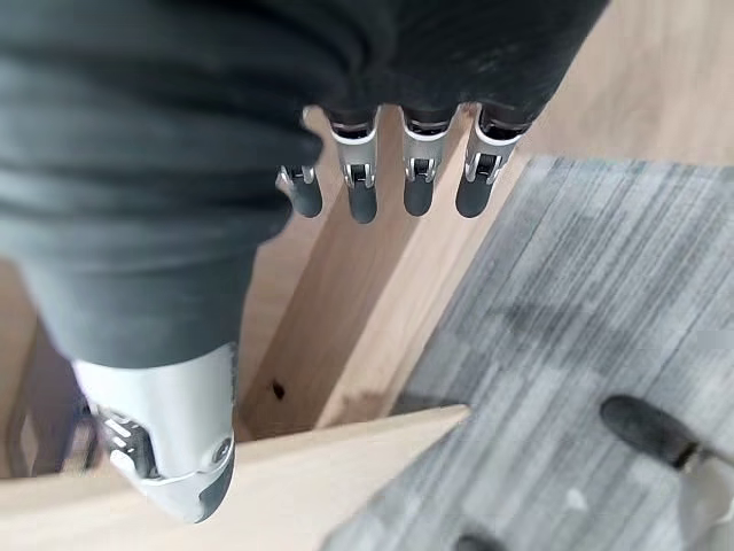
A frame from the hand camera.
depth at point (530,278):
61.4 cm.
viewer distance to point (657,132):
43.5 cm.
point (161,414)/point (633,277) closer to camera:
Point (161,414).
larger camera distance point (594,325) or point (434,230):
Point (434,230).
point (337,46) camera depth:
5.2 cm.
